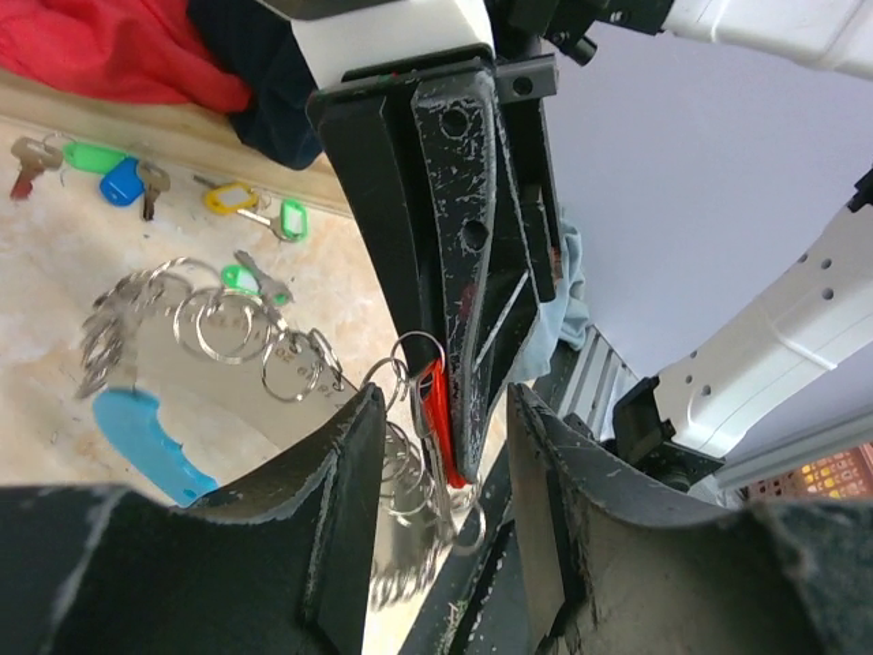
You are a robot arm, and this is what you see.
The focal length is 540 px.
If the robot picked up the red-tagged key @ (434, 385), it would carry it to the blue-tagged key @ (123, 187) by moving it to the left in the frame.
Which way the green-tagged key @ (89, 157) moves to reach the red-tagged key @ (434, 385), left or right in the image: right.
Toward the green-tagged key @ (89, 157), the red-tagged key @ (434, 385) must move in the image in this vertical direction: up.
Sliding the red-tagged key @ (434, 385) over to the blue-tagged key @ (123, 187) would move it in the image in this vertical direction: up.
the depth move for the red-tagged key @ (434, 385) to reach the green-tagged key @ (89, 157), relative to the camera, is farther
